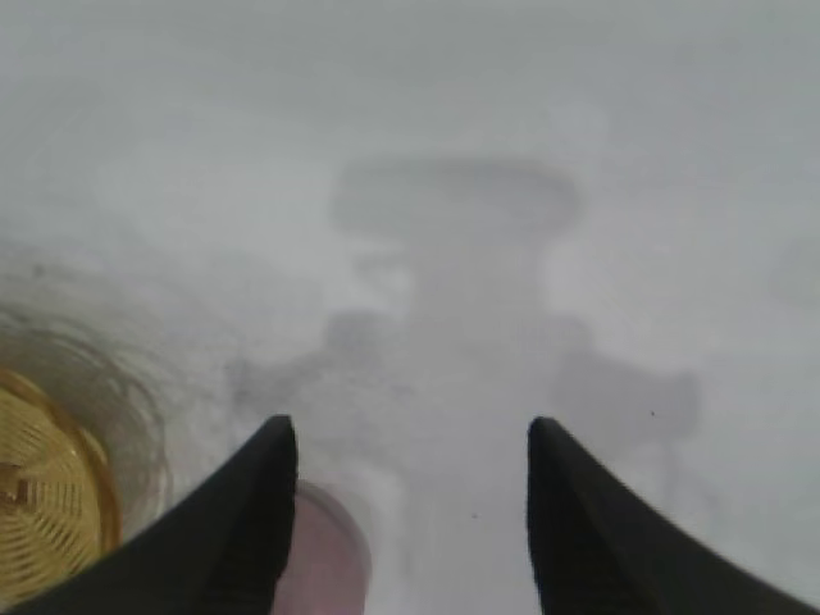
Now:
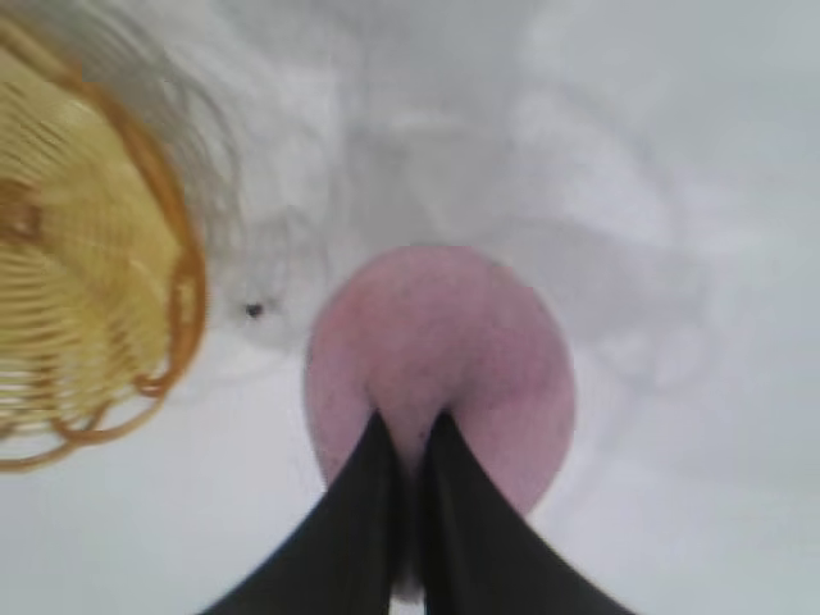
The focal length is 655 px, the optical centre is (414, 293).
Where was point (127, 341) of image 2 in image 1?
[79, 569]
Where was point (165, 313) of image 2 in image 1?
[102, 547]
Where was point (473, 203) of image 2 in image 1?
[333, 432]
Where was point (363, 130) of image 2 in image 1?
[246, 391]
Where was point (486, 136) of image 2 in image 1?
[333, 383]
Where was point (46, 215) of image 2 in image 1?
[30, 484]
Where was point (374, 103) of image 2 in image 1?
[252, 372]
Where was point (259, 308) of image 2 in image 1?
hidden
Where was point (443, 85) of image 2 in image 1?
[297, 353]
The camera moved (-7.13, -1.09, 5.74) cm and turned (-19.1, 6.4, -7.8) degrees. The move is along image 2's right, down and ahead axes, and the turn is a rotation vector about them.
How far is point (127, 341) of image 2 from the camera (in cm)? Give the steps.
Match in image 1: (79, 569)
Lens distortion: small
With the camera's turn undone = (79, 569) rotated by (19.1, -6.4, 7.8) degrees = (-12, 295)
Parallax in x = -12 - 127 = -139 px
Pixels from centre = -12 - 414 = -426 px
Depth = (focal length * move right - pixels from centre * move ahead) / parallax = (655 * (-7.13) - (-426) * 5.74) / (-139) = (-4670.15 - (-2445.24)) / (-139) = -2224.91 / (-139) = 16.0 cm
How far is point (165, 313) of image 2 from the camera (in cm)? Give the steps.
Match in image 1: (102, 547)
Lens distortion: small
With the camera's turn undone = (102, 547) rotated by (19.1, -6.4, 7.8) degrees = (11, 277)
Parallax in x = 11 - 165 = -154 px
Pixels from centre = 11 - 414 = -403 px
Depth = (focal length * move right - pixels from centre * move ahead) / parallax = (655 * (-7.13) - (-403) * 5.74) / (-154) = (-4670.15 - (-2313.22)) / (-154) = -2356.93 / (-154) = 15.3 cm
